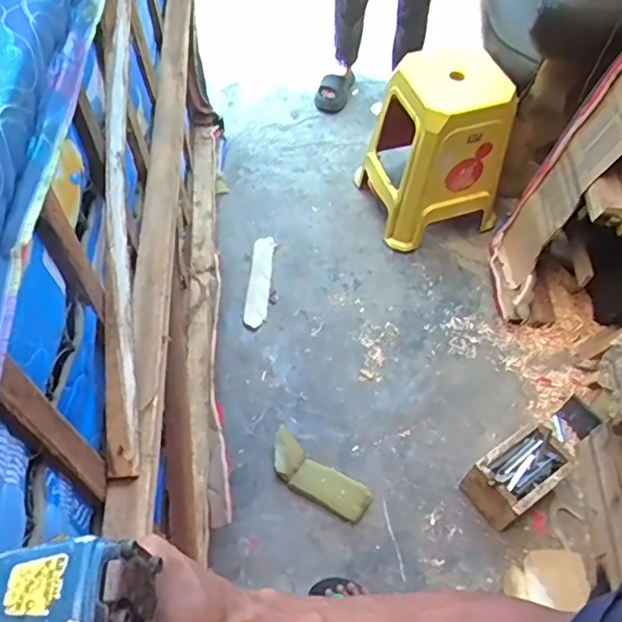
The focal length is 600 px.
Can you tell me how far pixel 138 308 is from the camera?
1.00 metres

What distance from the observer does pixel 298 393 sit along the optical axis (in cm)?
157.3

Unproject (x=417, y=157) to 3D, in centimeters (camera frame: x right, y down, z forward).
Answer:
(27.7, -39.9, 155.3)

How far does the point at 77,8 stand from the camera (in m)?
0.66

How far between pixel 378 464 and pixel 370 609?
1.11 meters

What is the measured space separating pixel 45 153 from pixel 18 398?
0.24 m

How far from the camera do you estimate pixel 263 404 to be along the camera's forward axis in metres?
1.54

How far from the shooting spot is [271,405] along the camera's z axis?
5.054 ft

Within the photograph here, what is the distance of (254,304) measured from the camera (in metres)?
1.67

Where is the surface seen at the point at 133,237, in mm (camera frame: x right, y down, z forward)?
(-335, -140, 1126)

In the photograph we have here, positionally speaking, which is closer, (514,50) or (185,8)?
(514,50)

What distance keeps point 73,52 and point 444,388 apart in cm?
125.5

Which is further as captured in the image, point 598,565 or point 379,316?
point 379,316

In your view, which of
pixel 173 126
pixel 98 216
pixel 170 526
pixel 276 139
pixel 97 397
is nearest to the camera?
pixel 97 397

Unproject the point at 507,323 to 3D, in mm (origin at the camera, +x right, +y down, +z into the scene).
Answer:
(564, 36, 1710)

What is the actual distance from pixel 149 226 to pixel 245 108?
1.01 meters

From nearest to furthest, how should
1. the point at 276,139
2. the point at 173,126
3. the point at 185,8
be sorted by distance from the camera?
the point at 173,126 < the point at 185,8 < the point at 276,139

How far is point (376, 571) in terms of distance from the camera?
1.36 meters

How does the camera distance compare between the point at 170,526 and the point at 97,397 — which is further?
the point at 170,526

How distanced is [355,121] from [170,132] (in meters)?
0.83

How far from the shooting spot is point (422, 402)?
158.9 centimetres

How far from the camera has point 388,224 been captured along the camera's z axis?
1.75 m

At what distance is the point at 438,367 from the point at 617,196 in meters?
0.61
